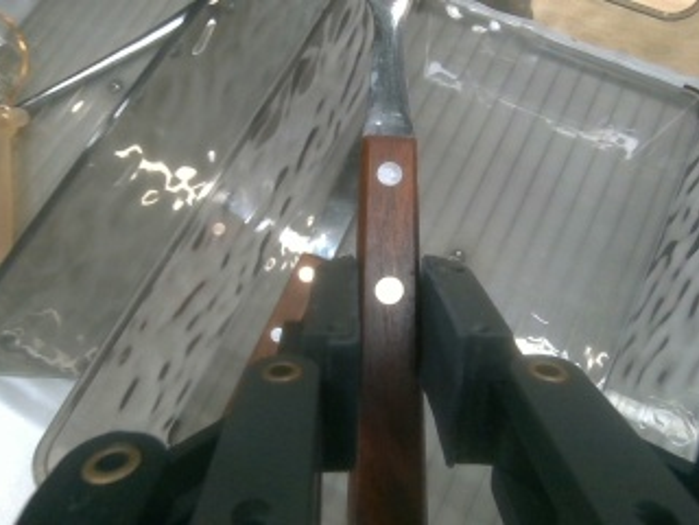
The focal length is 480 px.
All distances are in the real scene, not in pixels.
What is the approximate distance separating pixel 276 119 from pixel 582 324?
0.485 ft

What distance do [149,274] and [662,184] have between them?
0.22m

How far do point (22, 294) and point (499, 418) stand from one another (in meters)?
0.15

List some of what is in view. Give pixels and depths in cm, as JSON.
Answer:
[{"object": "wooden-handled utensil", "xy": [387, 318], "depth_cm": 8.7}]

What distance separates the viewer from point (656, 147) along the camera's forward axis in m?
0.22

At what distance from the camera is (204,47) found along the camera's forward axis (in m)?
0.17

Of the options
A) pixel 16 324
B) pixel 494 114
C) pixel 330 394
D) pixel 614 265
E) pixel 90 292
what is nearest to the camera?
pixel 330 394

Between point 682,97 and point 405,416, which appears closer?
point 405,416

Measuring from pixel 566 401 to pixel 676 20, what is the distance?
21.9 centimetres

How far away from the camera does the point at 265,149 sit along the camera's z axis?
0.531 ft

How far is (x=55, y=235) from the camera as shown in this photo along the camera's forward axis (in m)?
0.15

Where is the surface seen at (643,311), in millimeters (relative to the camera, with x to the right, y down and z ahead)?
(117, 20, 188)

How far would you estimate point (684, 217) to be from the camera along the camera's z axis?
0.633 feet

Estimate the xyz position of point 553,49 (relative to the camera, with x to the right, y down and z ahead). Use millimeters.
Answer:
(100, -105, 233)

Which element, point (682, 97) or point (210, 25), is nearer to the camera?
point (210, 25)

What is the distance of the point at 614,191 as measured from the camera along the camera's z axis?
21.4 centimetres

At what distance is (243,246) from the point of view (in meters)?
0.18

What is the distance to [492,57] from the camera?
0.768 ft
